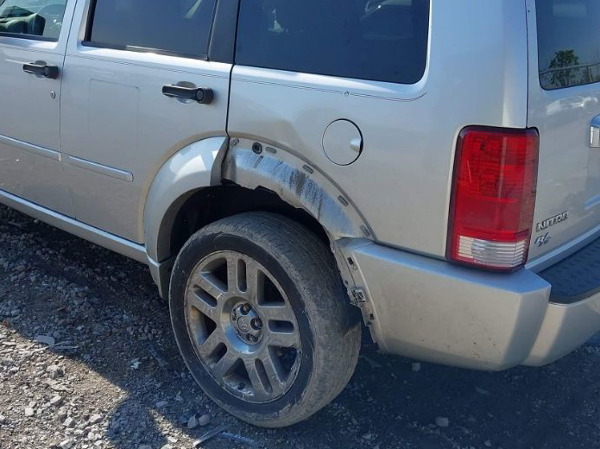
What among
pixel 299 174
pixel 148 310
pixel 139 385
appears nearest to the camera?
pixel 299 174

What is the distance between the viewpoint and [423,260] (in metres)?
2.48

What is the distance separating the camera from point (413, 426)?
316 centimetres

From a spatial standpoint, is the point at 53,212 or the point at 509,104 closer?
the point at 509,104

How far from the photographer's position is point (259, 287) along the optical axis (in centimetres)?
289

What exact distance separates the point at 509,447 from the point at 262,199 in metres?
1.48

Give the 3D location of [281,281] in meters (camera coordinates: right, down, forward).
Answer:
(-0.07, 0.22, 2.75)

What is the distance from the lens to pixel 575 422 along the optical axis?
10.7 ft

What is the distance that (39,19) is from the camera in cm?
372

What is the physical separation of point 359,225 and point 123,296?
2.03m

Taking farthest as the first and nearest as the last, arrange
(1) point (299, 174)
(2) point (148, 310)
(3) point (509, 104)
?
(2) point (148, 310) → (1) point (299, 174) → (3) point (509, 104)

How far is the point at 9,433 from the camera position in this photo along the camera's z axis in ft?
9.70

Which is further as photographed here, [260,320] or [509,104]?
[260,320]

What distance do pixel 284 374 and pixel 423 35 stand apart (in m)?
1.45

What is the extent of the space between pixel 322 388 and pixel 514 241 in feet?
3.09

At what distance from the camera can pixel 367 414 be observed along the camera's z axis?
321cm

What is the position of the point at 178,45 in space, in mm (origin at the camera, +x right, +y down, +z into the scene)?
(-538, -792, 3089)

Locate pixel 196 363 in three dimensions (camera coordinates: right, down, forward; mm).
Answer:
(-470, 629, 3233)

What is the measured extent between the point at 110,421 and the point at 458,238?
5.56ft

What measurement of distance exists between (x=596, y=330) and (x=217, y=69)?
71.0 inches

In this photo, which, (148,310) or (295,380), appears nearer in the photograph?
(295,380)

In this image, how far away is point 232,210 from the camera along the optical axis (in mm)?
3308

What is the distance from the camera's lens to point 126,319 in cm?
389
